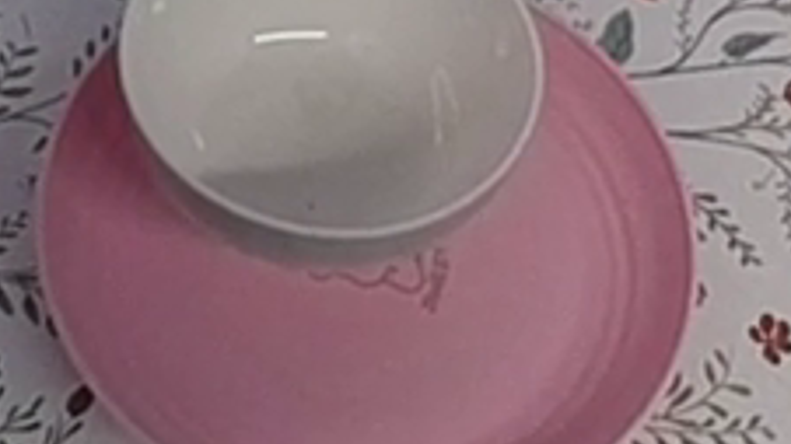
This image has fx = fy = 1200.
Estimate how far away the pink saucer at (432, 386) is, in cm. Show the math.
Real size ≈ 19.2 cm
Edges: (53, 309), (691, 253)
Size in pixels = √((691 − 53)² + (309 − 253)²) = 640 px
Distance = focal length × real size ÷ size in pixels = 1200 × 19.2 ÷ 640 = 36.0 cm
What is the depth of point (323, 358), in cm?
34.4
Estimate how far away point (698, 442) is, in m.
0.348
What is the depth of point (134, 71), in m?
0.318
